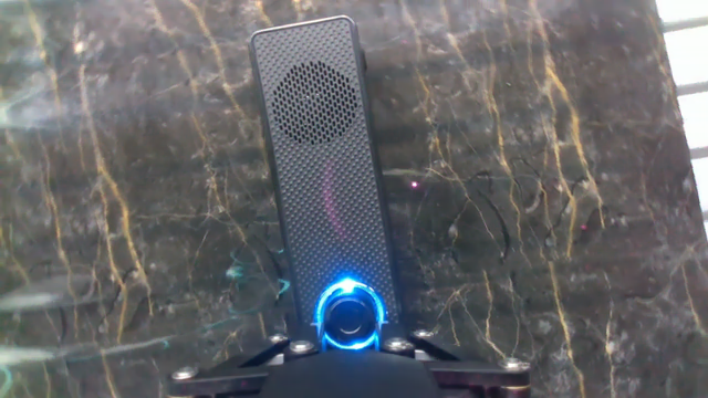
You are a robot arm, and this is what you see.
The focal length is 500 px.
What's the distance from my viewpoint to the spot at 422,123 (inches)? Maybe 12.5 inches.
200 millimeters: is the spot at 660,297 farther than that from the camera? Yes
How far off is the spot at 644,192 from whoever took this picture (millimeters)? It's about 313 millimeters away.
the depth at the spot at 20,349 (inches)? 13.0 inches or so.
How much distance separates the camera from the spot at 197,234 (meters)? That's 0.325 meters.
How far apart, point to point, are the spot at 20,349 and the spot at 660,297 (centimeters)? About 41.4 centimeters, straight-line.
